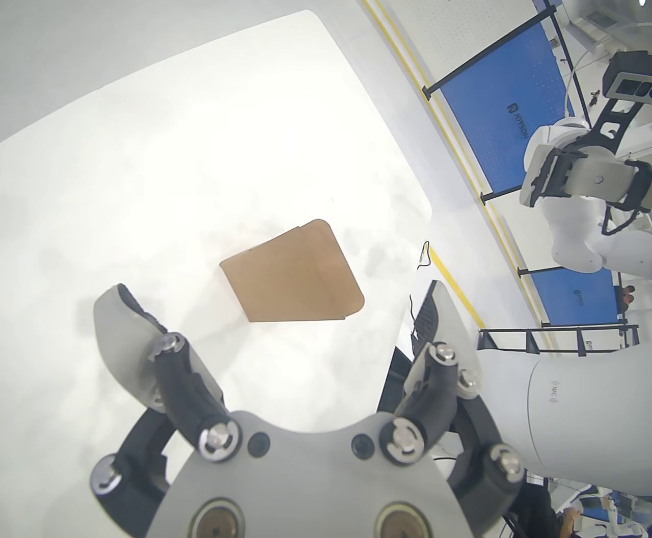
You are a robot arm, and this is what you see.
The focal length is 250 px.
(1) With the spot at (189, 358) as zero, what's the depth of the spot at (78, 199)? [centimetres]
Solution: about 13.5 cm
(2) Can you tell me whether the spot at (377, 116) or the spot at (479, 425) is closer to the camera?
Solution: the spot at (479, 425)
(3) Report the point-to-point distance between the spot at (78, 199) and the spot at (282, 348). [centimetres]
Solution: about 27.6 cm
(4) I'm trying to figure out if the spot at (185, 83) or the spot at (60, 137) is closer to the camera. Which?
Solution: the spot at (60, 137)
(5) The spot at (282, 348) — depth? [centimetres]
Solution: about 33.6 cm
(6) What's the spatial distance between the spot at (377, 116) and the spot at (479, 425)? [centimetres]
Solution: about 70.3 cm
